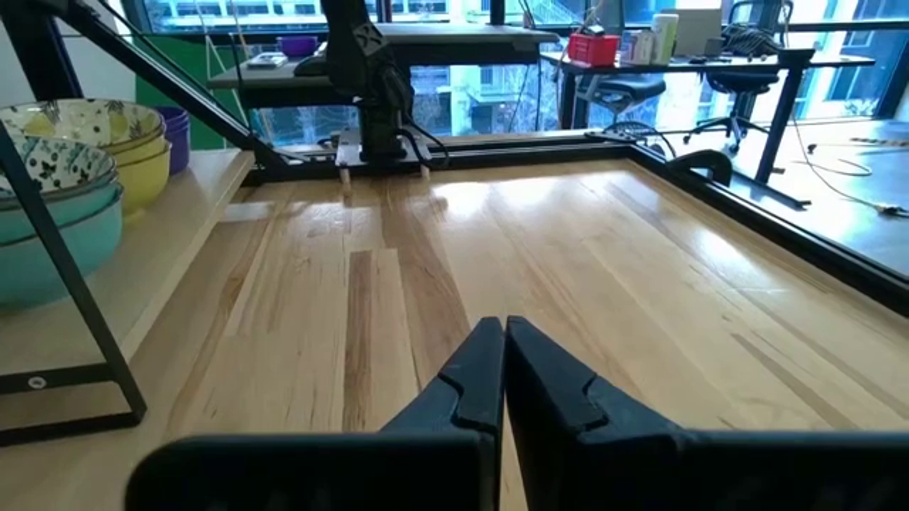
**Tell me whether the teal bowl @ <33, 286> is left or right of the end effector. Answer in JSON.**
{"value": "left"}

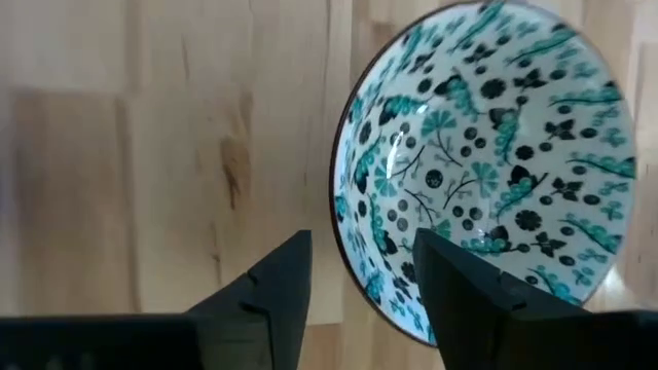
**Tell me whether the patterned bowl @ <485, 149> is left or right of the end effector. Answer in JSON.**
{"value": "right"}

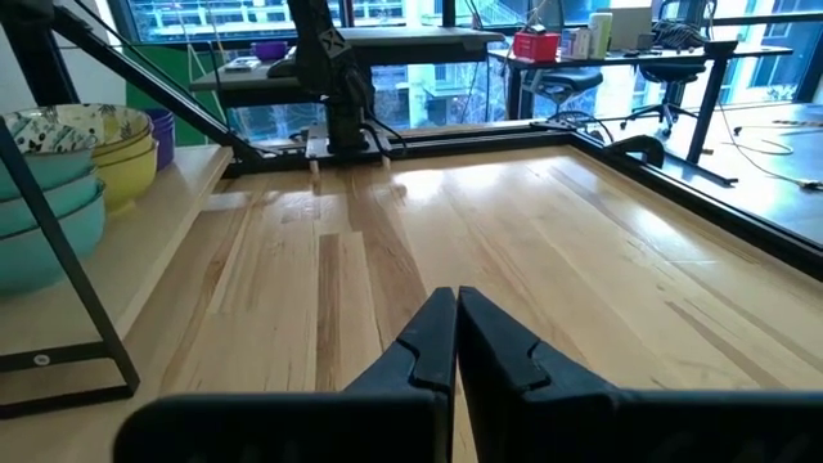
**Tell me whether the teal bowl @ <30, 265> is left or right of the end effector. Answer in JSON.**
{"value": "left"}

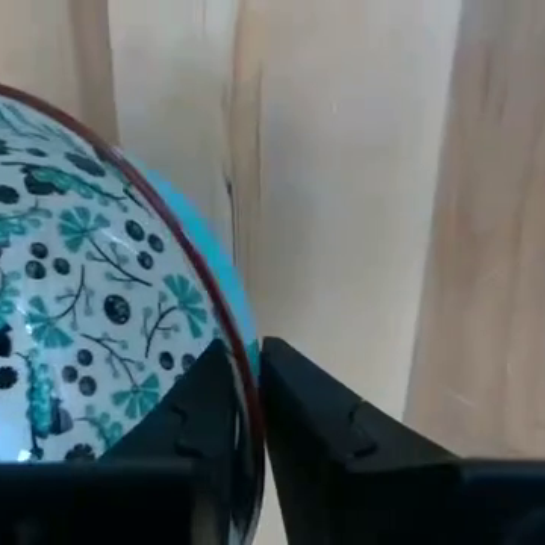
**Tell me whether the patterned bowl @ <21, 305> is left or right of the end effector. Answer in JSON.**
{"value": "left"}

